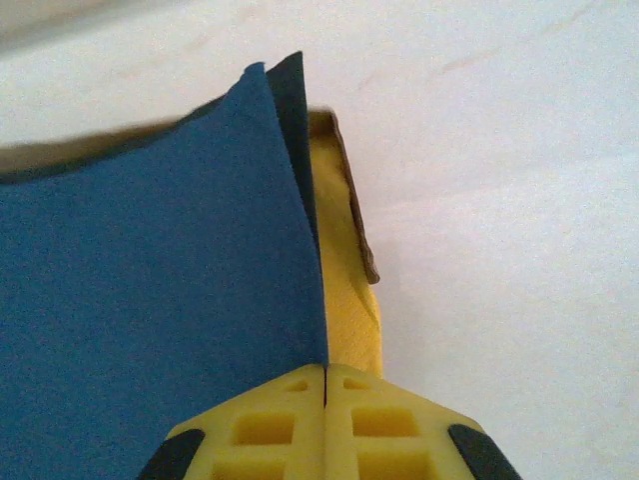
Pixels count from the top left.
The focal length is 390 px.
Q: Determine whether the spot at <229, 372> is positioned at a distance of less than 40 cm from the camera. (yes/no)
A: yes
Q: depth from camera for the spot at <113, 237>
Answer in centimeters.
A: It's roughly 18.1 cm from the lens.
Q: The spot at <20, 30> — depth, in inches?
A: Depth: 8.7 in.
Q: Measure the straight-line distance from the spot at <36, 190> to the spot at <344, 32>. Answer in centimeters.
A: Somewhere around 17.0 cm.
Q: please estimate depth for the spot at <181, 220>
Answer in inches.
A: It's 6.6 in away.
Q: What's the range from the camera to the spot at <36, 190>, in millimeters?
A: I'd estimate 190 mm.
